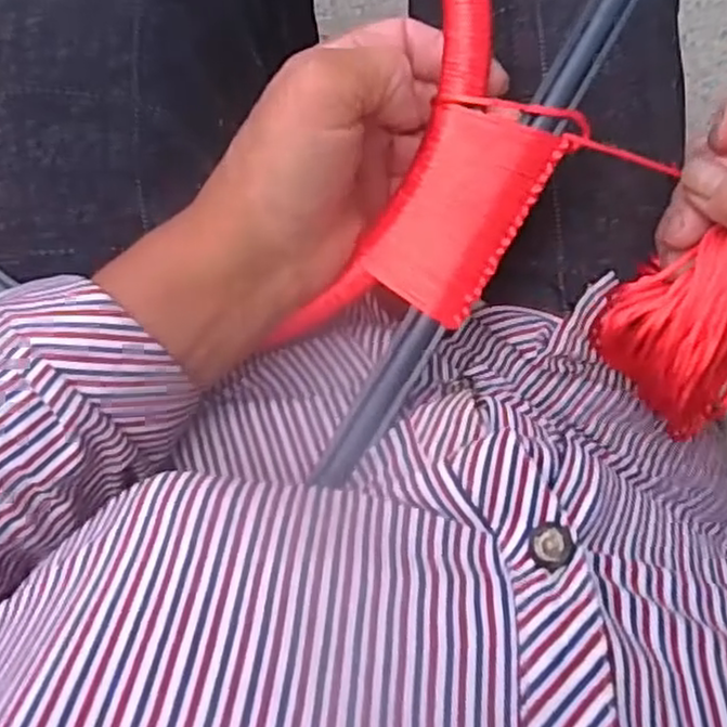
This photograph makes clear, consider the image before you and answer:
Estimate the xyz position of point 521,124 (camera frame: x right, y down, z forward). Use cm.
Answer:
(6.2, -9.6, 29.3)

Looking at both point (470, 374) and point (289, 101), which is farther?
point (470, 374)

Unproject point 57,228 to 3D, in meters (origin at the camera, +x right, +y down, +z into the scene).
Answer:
(-0.128, -0.059, 0.315)

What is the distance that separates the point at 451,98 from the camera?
29.5cm

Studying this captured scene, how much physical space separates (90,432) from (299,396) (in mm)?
96

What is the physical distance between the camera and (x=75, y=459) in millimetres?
270

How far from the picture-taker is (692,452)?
353mm

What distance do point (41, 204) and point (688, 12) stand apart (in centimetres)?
64.7

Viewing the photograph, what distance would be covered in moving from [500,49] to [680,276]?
139 mm

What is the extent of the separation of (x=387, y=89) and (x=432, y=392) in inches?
5.12

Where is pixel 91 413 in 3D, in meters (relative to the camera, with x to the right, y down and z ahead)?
(-0.093, 0.014, 0.266)

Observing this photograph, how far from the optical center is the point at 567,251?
1.126ft

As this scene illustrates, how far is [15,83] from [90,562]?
0.190m

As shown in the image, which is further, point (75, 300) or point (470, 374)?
point (470, 374)

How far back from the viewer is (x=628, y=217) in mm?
351

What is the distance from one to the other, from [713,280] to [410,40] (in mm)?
153

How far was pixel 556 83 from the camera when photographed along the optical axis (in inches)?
11.41

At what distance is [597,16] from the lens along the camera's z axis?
0.283 m

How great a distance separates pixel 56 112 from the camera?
303mm

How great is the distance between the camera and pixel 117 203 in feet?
1.054
